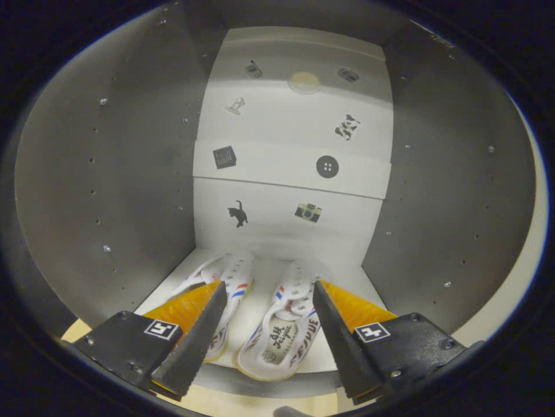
How much farther from the camera is point (307,154) than the cabinet at (125,191) in millimetres?
Around 139 millimetres, I think.

Point (124,197) vs point (214,216), which is nearer the lens?
Point (124,197) is nearer the lens.

Point (350,99) vs point (394,306): is the first one farther from the camera? Write 1 for yes and 0 for no.
1

Of point (170,245) and point (211,213), which lies nearer to the camera?
Closer: point (170,245)

